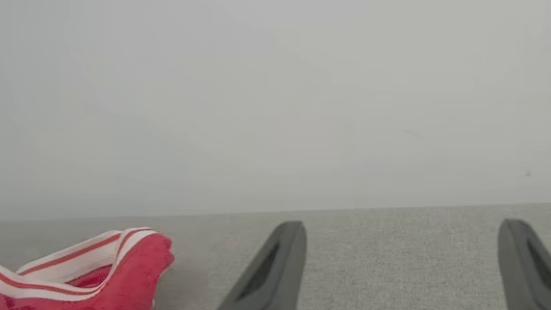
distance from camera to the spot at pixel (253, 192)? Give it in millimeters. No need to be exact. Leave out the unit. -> 685
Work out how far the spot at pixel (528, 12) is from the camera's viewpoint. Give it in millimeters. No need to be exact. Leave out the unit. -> 500
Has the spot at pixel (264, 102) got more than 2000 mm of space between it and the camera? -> no
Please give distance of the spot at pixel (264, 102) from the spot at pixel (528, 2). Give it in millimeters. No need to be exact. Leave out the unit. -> 336
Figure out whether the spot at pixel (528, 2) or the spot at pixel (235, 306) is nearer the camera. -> spot at pixel (235, 306)
